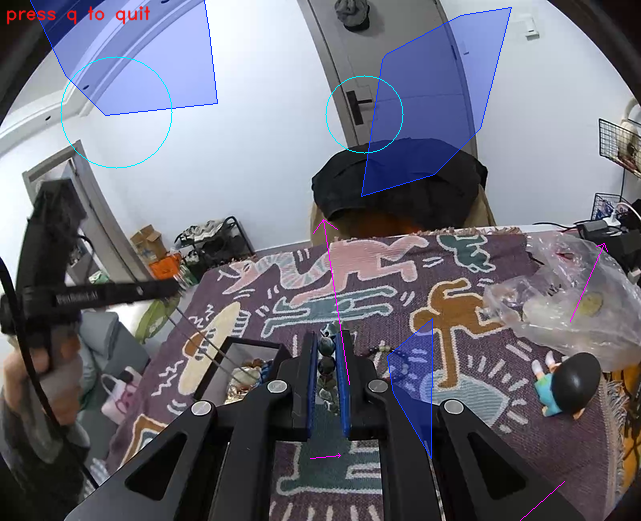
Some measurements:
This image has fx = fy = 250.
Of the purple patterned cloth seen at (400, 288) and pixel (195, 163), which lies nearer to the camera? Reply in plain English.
Of the purple patterned cloth seen at (400, 288) and pixel (195, 163), the lower depth value goes to the purple patterned cloth seen at (400, 288).
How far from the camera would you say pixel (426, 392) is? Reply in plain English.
Pixel (426, 392) sits 9.9 in from the camera.
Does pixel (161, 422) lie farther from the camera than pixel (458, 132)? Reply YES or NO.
NO
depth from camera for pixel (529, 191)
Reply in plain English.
From where the picture was taken, pixel (529, 191) is about 31.6 in away.
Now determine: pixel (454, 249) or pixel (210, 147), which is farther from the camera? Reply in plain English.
Of the pair pixel (454, 249) and pixel (210, 147), the one farther out is pixel (210, 147).
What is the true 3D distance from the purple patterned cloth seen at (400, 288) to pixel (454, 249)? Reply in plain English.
The segment joining the purple patterned cloth seen at (400, 288) and pixel (454, 249) has a length of 5.4 in.
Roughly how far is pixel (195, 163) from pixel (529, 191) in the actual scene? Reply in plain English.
Between pixel (195, 163) and pixel (529, 191), the distance is 86.4 in.
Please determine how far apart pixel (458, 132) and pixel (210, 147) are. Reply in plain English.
The segment joining pixel (458, 132) and pixel (210, 147) has a length of 69.3 in.
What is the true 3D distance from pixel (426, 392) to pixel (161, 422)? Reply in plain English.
The actual distance between pixel (426, 392) and pixel (161, 422) is close to 16.3 in.
